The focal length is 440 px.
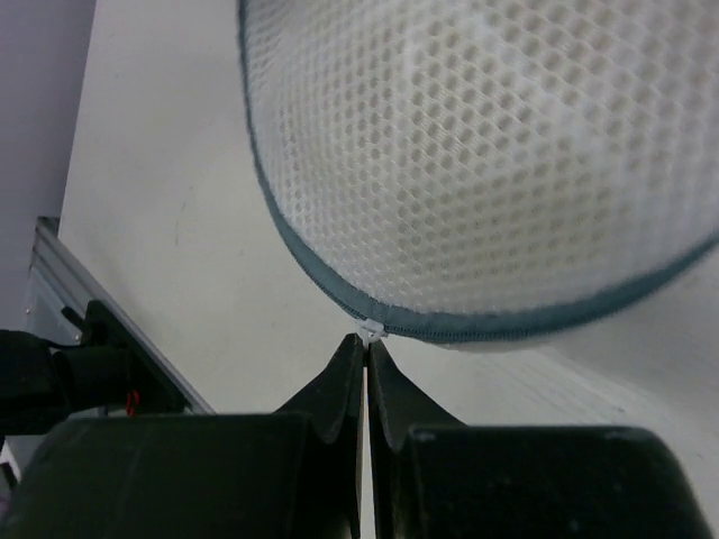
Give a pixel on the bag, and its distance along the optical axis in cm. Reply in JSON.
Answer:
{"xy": [483, 147], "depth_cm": 9.8}

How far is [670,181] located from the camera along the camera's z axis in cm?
8.6

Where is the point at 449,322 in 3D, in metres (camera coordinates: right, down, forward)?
(0.021, 0.012, 0.113)

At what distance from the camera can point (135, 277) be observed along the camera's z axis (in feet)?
1.559

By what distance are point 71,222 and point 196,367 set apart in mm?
310

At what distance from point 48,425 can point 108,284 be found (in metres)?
0.180

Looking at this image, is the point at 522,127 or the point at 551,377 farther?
the point at 551,377

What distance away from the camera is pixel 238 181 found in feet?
1.212

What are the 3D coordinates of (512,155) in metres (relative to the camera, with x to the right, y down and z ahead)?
(0.031, -0.026, 0.096)

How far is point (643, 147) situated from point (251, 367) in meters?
0.337

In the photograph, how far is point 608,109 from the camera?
0.086 metres

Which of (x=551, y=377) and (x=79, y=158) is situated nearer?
(x=551, y=377)

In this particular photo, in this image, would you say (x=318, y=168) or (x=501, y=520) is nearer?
(x=501, y=520)

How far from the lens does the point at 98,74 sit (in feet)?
1.682

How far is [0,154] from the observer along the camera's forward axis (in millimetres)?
544

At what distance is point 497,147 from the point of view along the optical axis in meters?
0.097

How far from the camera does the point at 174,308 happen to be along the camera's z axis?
1.419ft

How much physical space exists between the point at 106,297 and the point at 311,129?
490mm
